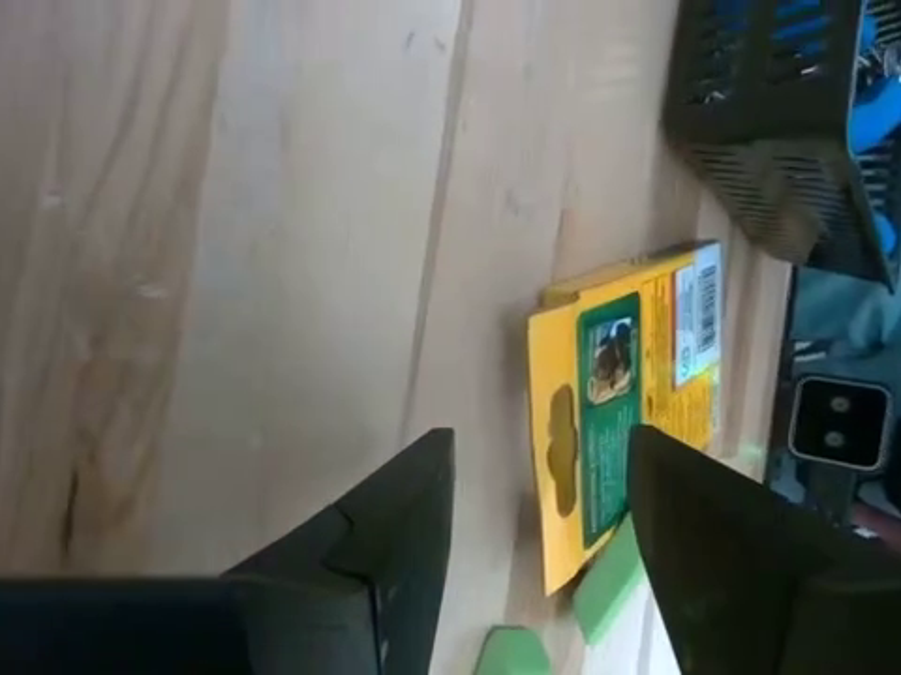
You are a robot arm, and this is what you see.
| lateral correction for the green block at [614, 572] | right |
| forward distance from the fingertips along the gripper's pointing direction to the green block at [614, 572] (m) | 0.040 |
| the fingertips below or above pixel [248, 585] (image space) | above |
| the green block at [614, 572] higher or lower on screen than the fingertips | lower |
